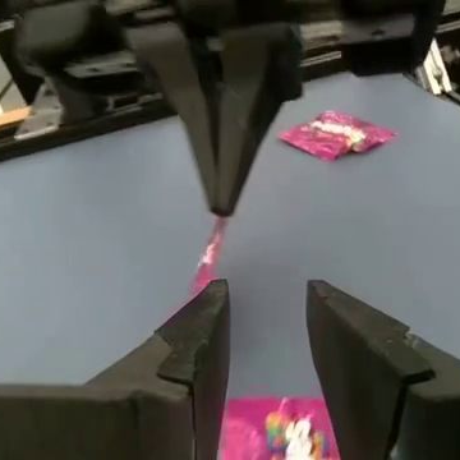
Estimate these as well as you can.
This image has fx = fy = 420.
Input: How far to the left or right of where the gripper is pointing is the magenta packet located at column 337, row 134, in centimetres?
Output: Right: 8.4 cm
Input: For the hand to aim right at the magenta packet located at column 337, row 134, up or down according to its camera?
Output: Up
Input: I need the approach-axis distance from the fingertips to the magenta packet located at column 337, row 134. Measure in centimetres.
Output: 28.2 cm
